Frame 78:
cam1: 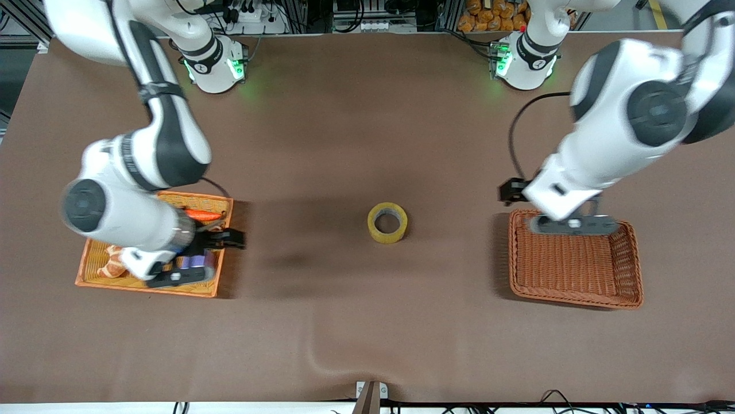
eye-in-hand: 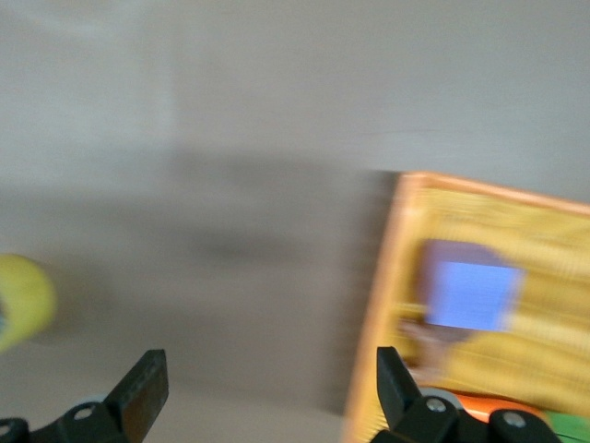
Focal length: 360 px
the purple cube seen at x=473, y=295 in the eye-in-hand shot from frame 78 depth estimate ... 30 centimeters.
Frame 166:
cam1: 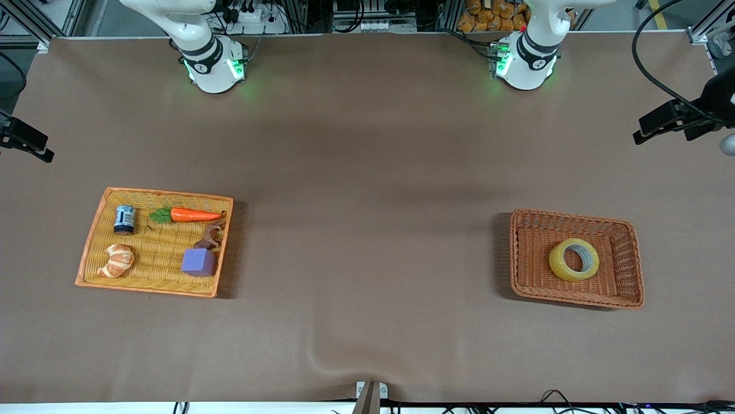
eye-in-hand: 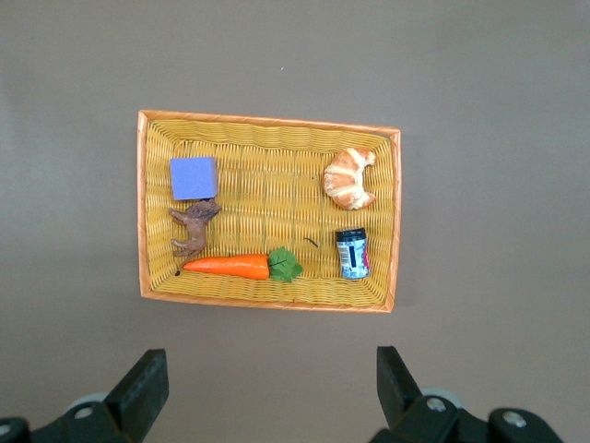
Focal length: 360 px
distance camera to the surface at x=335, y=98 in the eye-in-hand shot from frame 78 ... 35 centimeters.
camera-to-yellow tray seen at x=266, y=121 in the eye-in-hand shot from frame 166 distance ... 51 centimeters.
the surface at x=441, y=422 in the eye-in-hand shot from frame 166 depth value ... 10 centimeters.
